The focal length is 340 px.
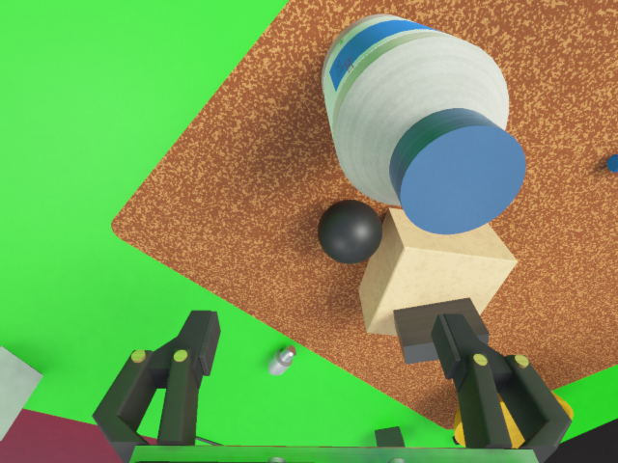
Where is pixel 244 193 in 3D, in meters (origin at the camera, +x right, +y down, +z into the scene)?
(-0.041, -0.024, 0.218)

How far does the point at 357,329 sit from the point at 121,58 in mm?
254

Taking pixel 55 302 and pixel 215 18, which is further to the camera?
pixel 55 302

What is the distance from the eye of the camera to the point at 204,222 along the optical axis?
0.755 ft

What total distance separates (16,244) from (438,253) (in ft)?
0.91

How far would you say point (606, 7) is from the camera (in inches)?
6.44

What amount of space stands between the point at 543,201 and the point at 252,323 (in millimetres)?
234

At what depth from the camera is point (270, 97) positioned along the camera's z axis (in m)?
0.18

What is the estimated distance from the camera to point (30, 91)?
0.18 metres

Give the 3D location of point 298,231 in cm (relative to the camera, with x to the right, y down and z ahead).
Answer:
(-0.7, 0.0, 23.6)

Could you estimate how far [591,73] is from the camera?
18.1 centimetres

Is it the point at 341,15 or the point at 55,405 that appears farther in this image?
the point at 55,405

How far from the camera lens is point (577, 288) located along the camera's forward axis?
10.90 inches

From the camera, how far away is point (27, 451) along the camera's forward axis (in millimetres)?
1945

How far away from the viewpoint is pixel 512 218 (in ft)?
0.77

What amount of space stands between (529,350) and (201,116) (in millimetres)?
347

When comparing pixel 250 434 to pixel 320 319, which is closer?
pixel 320 319
